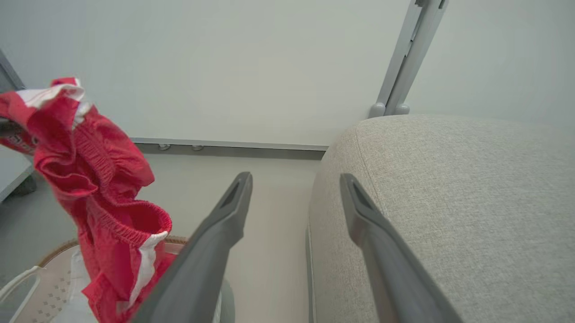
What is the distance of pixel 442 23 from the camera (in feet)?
1.59

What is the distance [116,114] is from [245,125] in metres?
0.37

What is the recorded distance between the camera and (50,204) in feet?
1.90

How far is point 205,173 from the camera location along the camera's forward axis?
2.286 ft

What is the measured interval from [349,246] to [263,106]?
47.4 cm

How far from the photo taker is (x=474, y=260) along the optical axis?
0.545ft

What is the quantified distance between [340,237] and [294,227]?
33.3cm

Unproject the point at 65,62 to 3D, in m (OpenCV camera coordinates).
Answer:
(-0.557, -0.249, 0.522)

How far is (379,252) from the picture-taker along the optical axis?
6.9cm

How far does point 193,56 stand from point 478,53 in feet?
2.29

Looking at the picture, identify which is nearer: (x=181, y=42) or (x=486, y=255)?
(x=486, y=255)

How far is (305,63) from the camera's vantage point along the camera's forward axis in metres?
0.54

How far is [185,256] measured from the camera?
0.215 ft

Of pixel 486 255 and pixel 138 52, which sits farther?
pixel 138 52

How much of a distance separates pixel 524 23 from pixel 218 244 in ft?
2.56

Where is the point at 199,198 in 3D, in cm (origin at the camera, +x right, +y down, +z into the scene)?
(-25.0, 10.8, 62.4)

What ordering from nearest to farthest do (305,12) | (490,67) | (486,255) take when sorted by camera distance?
(486,255) → (305,12) → (490,67)

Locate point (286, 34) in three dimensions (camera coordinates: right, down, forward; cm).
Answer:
(-0.2, -28.9, 49.9)

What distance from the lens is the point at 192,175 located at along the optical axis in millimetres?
688

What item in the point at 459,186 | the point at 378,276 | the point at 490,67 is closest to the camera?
the point at 378,276

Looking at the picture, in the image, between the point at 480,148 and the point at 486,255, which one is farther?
the point at 480,148

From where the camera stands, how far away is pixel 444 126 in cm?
30.7

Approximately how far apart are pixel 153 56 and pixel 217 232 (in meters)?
0.60
